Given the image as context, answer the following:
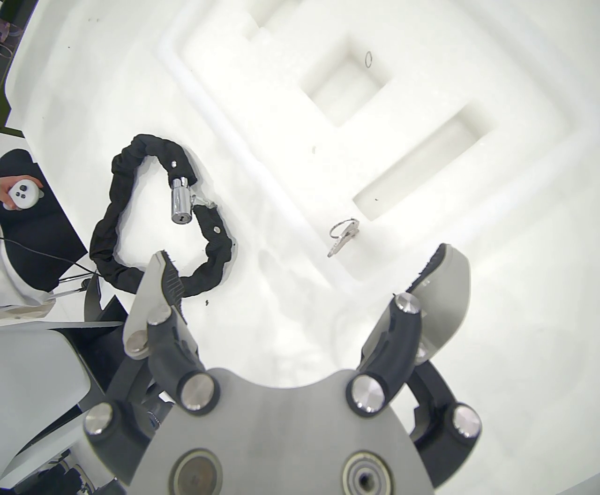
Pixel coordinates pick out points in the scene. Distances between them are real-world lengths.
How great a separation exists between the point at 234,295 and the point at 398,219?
7.28 inches

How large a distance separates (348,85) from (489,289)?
19.5 cm

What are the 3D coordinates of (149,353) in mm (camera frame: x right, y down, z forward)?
(-47, 38, 72)

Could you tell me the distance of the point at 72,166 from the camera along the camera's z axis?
321 millimetres

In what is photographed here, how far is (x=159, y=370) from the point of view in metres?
0.07

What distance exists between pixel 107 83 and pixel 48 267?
0.57m

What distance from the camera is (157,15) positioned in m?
0.24

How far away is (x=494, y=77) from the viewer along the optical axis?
0.13 metres

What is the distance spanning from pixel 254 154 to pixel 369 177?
91mm

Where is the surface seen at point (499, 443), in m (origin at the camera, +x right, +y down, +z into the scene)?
(0.191, 0.188, 0.175)

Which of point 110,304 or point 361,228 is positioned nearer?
point 361,228

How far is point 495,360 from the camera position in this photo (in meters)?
0.17

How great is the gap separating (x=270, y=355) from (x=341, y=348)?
0.08 m

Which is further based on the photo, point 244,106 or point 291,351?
point 291,351

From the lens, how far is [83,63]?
0.965ft

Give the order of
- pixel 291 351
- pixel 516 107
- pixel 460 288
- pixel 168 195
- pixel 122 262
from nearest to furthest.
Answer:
1. pixel 460 288
2. pixel 516 107
3. pixel 291 351
4. pixel 168 195
5. pixel 122 262

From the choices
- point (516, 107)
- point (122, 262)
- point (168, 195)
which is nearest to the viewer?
point (516, 107)

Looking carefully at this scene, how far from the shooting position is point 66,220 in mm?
568

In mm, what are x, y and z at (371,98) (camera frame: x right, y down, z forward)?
(58, -101, 157)

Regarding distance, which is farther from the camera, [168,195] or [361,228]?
[168,195]

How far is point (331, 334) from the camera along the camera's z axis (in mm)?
217

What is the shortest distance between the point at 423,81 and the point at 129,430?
0.752ft

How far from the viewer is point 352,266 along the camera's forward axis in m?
0.16
